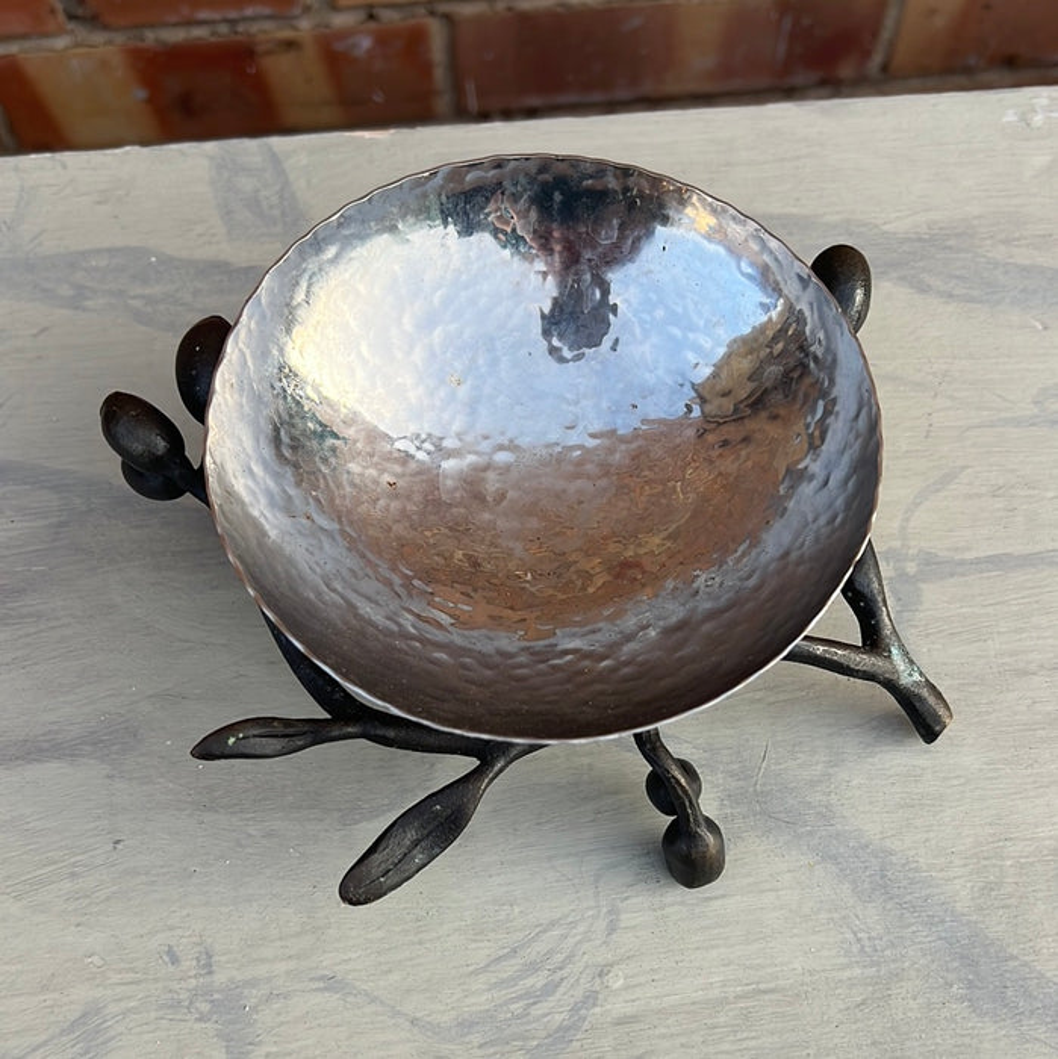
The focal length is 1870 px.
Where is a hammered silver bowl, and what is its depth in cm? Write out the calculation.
Position in the image: (541, 447)
Edge pixels: (209, 437), (877, 456)
Size in pixels = √((877 - 209)² + (456 - 437)²) = 668 px
True size ≈ 17.3 cm
Depth = focal length · true size / size in pixels = 1870 · 17.3 / 668 = 48.4 cm
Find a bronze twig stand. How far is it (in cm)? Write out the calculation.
Position in the image: (459, 798)
Edge pixels: (126, 477), (937, 731)
Size in pixels = √((937 - 126)² + (731 - 477)²) = 850 px
True size ≈ 21.2 cm
Depth = focal length · true size / size in pixels = 1870 · 21.2 / 850 = 46.6 cm
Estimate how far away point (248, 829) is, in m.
0.48
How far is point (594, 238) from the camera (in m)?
0.50
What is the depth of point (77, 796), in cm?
48.5
